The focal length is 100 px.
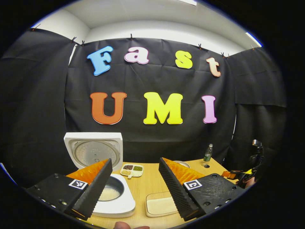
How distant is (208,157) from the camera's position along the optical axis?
59.4cm

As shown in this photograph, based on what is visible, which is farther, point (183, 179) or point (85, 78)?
point (85, 78)

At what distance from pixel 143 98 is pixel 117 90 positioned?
0.742ft

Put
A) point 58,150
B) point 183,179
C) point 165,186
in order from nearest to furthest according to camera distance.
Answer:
point 183,179, point 165,186, point 58,150

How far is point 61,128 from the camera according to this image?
56.9cm

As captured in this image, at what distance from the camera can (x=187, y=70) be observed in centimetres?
80.7

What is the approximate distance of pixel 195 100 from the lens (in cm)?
84.1

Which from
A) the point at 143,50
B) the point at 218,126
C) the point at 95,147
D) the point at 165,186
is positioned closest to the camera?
the point at 95,147

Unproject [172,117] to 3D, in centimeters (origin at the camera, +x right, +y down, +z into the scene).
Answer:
(16.8, 2.5, 82.9)

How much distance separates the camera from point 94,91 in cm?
72.0

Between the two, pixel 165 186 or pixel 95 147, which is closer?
pixel 95 147

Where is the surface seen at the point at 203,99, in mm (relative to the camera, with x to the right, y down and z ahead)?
(475, -151, 835)

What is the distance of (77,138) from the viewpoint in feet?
0.854

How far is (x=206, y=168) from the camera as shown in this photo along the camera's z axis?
58.1 cm

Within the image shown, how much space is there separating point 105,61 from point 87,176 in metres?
0.950

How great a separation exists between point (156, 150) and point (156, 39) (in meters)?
1.182

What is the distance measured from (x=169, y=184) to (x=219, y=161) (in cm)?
107.1

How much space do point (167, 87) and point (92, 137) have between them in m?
0.712

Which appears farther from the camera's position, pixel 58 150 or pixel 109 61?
pixel 109 61

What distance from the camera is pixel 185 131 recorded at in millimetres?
838

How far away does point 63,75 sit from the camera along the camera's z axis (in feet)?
1.794

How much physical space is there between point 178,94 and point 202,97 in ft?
0.775

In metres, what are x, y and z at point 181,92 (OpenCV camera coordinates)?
(0.253, -0.210, 0.832)
